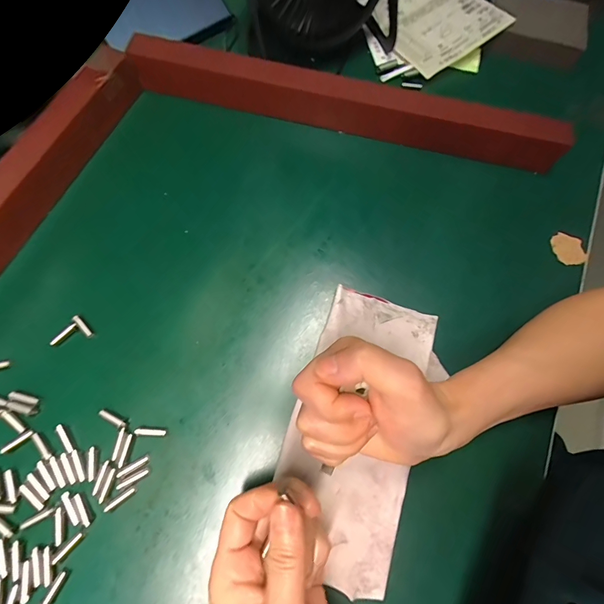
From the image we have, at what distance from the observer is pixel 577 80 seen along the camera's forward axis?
39.6 cm

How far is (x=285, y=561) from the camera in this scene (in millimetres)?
168

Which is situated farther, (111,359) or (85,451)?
(111,359)

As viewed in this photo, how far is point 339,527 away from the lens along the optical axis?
0.234m

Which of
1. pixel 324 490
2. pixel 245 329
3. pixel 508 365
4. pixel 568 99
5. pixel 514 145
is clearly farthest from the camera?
pixel 568 99

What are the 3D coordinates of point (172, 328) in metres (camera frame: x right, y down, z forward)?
(-0.108, 0.022, 0.292)

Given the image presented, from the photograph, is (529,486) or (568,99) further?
(568,99)

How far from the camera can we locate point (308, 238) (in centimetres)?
30.8

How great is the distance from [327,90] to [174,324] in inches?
9.64

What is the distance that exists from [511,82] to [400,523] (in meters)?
0.571

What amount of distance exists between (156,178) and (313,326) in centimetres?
20.4

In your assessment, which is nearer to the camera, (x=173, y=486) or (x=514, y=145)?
(x=173, y=486)

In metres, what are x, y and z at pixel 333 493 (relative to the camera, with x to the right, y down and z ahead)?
(0.021, 0.130, 0.238)

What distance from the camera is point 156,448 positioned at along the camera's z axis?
246mm

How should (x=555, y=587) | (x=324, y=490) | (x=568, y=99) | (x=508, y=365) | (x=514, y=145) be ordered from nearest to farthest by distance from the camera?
(x=555, y=587), (x=508, y=365), (x=324, y=490), (x=514, y=145), (x=568, y=99)

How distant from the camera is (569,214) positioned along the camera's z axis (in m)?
0.358

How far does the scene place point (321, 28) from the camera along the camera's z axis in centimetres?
32.7

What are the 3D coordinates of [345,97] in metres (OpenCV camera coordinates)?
(0.039, -0.182, 0.312)

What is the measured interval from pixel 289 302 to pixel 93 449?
0.173 metres

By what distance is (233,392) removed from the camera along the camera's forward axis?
26.2cm

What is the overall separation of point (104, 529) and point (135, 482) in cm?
3.2

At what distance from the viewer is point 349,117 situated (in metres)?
0.334

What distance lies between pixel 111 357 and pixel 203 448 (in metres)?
0.109
